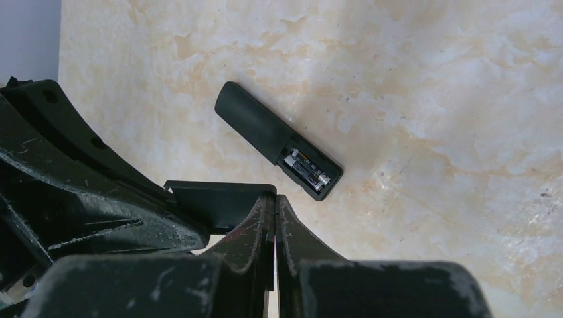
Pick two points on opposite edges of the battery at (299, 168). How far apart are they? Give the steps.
Actual size ~ 4.2 cm
Endpoints: (287, 156), (320, 188)
Size in pixels = sqrt((320 - 287)**2 + (188 - 156)**2) = 46 px
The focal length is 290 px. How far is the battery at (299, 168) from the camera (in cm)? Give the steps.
Depth = focal length * actual size / size in pixels = 290 * 4.2 / 46 = 26.5 cm
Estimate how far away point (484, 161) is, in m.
0.193
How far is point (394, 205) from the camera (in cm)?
23.0
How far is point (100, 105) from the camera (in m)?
0.458
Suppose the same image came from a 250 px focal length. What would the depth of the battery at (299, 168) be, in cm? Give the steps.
Depth = focal length * actual size / size in pixels = 250 * 4.2 / 46 = 22.8 cm
